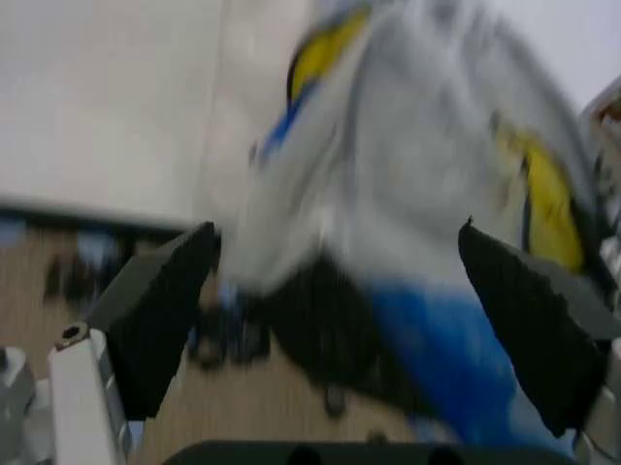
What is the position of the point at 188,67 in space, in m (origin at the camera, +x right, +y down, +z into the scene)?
(-0.148, -0.154, 0.378)

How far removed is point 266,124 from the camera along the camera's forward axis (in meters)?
0.345

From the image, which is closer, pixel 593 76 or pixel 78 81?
pixel 78 81

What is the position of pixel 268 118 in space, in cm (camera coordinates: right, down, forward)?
(-4.6, -9.6, 34.1)

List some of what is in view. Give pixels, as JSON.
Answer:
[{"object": "bag", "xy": [418, 174]}]

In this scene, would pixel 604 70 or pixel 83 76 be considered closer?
pixel 83 76

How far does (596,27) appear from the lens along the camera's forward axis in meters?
0.446

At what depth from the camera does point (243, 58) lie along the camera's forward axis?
33.0 centimetres

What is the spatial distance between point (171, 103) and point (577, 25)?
0.564 metres

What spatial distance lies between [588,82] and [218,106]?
601mm

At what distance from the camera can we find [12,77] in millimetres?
350

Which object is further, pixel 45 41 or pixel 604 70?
pixel 604 70

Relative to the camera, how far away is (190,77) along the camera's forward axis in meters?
0.388

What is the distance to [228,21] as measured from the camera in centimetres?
32.4

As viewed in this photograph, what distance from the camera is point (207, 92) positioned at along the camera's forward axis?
40.5 centimetres

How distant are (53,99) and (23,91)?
0.028 metres

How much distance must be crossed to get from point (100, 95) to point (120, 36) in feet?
0.247

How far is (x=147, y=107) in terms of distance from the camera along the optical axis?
0.406m
